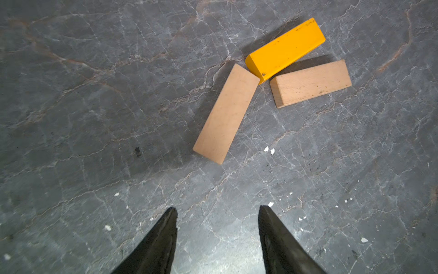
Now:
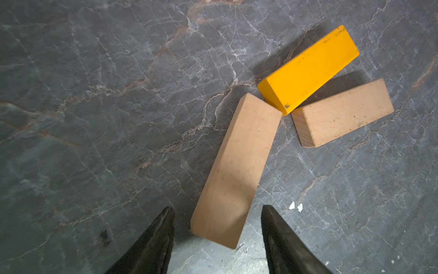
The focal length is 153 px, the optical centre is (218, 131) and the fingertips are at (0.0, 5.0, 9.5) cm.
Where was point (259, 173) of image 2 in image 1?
[240, 118]
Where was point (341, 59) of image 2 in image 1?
[310, 43]
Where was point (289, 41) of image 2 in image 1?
[272, 30]
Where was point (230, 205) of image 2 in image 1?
[218, 136]
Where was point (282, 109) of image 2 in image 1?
[260, 77]
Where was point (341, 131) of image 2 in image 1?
[305, 95]
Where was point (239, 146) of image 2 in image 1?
[227, 98]
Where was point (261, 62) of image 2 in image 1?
[249, 45]
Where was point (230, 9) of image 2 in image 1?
[227, 5]
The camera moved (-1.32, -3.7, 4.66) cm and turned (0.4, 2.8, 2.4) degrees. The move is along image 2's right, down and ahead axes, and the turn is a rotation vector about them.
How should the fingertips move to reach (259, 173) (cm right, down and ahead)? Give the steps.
In image 1: (240, 118)
Lens distortion: small, but non-square pixels can throw off triangulation
Depth ≈ 10.0 cm
Right of the camera = (x - centre x) * depth / focal length = (259 - 218) * 10.0 / 153 = 2.7 cm
Down from the camera = (y - centre y) * depth / focal length = (173 - 131) * 10.0 / 153 = 2.7 cm
Offset = (right, down, depth) - fingertips = (2.7, 2.7, 10.0) - (0.0, 5.0, 9.5) = (2.7, -2.3, 0.5) cm
Between the fingers? no
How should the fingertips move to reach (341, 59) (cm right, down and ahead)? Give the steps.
In image 1: (310, 43)
Lens distortion: small
Corrected for the turn = (310, 43) rotated by (-0.4, -2.8, -2.4) degrees = (296, 43)
Disparity in x = 296 - 341 = -45 px
Pixels from centre = 296 - 218 = 78 px
Depth = (focal length * move right - pixels from centre * move ahead) / disparity = (153 * (-1.32) - 78 * 4.66) / (-45) = (-201.96 - 363.48) / (-45) = -565.44 / (-45) = 12.6 cm
Right of the camera ≈ 10.2 cm
Down from the camera ≈ -5.5 cm
Offset = (right, down, depth) - fingertips = (10.2, -5.5, 12.6) - (0.0, 5.0, 9.5) = (10.2, -10.5, 3.1) cm
Between the fingers? no
